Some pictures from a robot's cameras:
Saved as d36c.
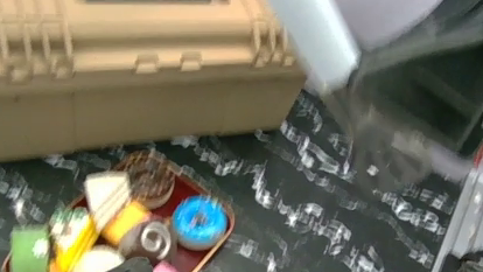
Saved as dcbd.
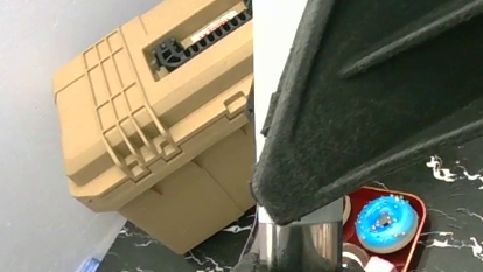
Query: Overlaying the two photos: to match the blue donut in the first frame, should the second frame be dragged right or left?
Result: Left.
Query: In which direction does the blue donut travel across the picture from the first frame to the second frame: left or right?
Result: Right.
